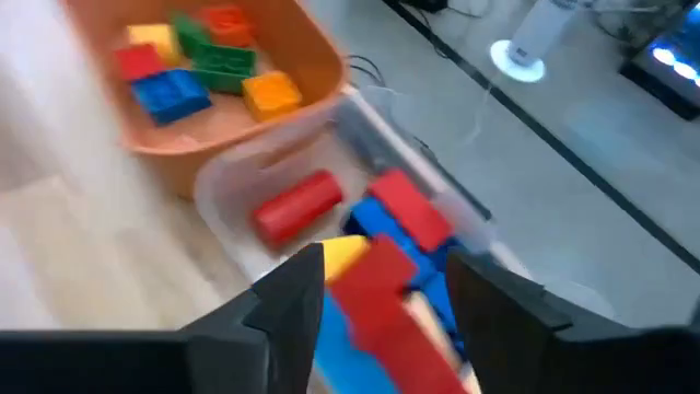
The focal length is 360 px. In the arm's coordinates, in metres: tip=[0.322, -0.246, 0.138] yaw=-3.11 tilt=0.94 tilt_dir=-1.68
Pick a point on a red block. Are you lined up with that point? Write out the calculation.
Red block: at (376, 287)
Spot straight below the gripper: (341, 322)
Gap right in the picture ~ 0.019 m
Gap up in the picture ~ 0.019 m
Picture right, in the arm's axes = (cos(yaw), sin(yaw)) = (cos(-3.11), sin(-3.11)) = (-1.000, -0.032)
Picture up, in the arm's axes = (-sin(yaw), cos(yaw)) = (0.032, -1.000)
Move = gap right * picture right + gap up * picture up = 0.019 * (-1.000, -0.032) + 0.019 * (0.032, -1.000) = (-0.018, -0.020) m
Target = tip + move = (0.322, -0.246) + (-0.018, -0.020) = (0.304, -0.266) m
Distance to move = sqrt((-0.018)**2 + (-0.020)**2) = 0.027 m
Lined up (within 0.02 m)? 0.027 >= 0.02, so no
